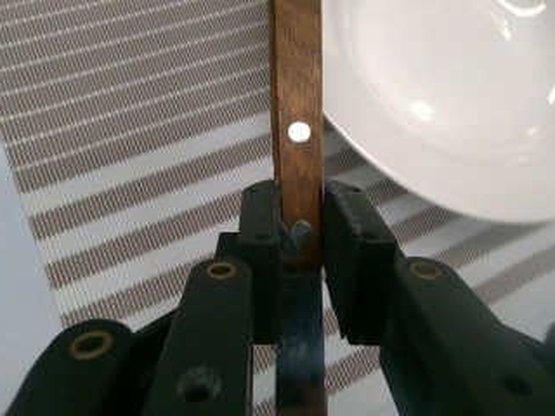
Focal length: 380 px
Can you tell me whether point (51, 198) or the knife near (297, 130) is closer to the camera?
The knife near (297, 130)

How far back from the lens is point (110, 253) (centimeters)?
16.5 cm

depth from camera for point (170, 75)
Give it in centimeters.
19.2 cm

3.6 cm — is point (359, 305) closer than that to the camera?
Nope

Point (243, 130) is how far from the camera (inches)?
7.6 in

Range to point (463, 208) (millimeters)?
166 mm

